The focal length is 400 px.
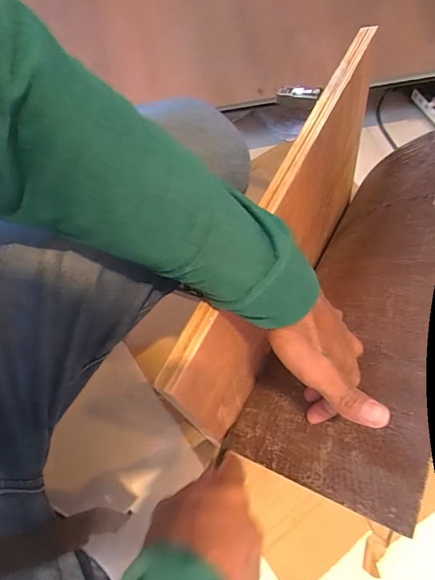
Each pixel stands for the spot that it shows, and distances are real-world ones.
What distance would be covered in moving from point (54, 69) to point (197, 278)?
15.0cm

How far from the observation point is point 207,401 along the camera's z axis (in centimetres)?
36.8

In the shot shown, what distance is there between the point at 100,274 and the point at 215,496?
0.605 feet

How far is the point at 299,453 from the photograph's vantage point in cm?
41.1

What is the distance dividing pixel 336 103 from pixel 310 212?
0.13 meters

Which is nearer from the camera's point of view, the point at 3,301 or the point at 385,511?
the point at 3,301

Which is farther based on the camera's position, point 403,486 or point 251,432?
point 251,432

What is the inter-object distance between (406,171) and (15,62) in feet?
1.66

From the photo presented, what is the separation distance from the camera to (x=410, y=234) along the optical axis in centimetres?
46.5

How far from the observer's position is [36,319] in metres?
0.30

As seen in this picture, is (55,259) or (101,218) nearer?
(101,218)

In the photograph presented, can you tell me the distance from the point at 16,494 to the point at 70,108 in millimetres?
260

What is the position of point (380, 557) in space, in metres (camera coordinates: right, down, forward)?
(0.210, 0.345, 0.514)

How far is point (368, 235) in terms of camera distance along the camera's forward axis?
0.52 metres

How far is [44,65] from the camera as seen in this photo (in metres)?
0.18

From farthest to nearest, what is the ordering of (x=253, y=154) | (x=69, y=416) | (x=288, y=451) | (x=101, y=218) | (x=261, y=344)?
(x=253, y=154) > (x=69, y=416) > (x=261, y=344) > (x=288, y=451) > (x=101, y=218)

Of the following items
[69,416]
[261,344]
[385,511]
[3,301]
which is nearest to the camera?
[3,301]

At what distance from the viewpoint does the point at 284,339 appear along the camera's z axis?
0.32 meters

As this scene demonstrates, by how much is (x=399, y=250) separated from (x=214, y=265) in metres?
0.29

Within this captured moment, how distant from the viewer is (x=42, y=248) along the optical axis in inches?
11.63

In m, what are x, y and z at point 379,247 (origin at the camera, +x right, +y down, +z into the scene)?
(0.198, -0.052, 0.488)

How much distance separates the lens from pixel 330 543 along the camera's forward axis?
1.713 feet

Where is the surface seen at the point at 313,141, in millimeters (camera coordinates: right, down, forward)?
(97, -150, 400)
